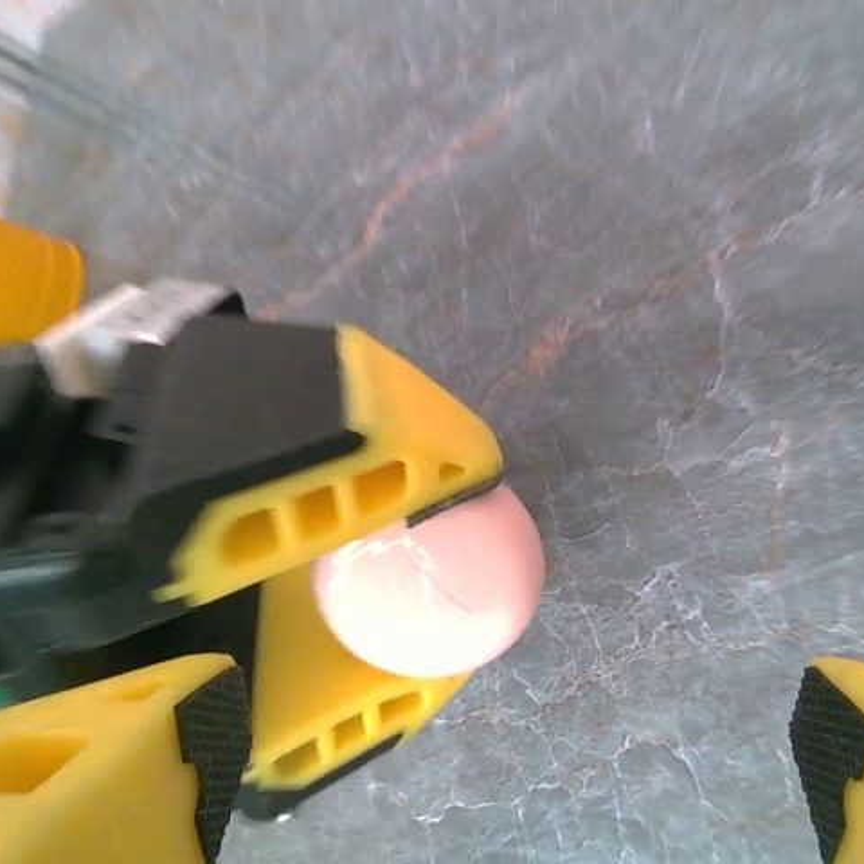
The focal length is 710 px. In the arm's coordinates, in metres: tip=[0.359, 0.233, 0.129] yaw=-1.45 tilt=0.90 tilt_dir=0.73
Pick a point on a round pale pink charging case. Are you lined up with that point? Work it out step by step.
Round pale pink charging case: at (432, 598)
Going straight down, the gripper lands at: (773, 649)
Error right in the picture: about -0.041 m
Error up in the picture: about 0.012 m
Picture right, in the arm's axes = (cos(yaw), sin(yaw)) = (cos(-1.45), sin(-1.45)) = (0.121, -0.993)
Picture up, in the arm's axes = (-sin(yaw), cos(yaw)) = (0.993, 0.121)
Move = error right * picture right + error up * picture up = -0.041 * (0.121, -0.993) + 0.012 * (0.993, 0.121) = (0.007, 0.042) m
Goal = tip + move = (0.359, 0.233) + (0.007, 0.042) = (0.366, 0.275) m
Length of the move = sqrt(0.007^2 + 0.042^2) = 0.043 m
Lined up (within 0.02 m)? 0.043 >= 0.02, so no
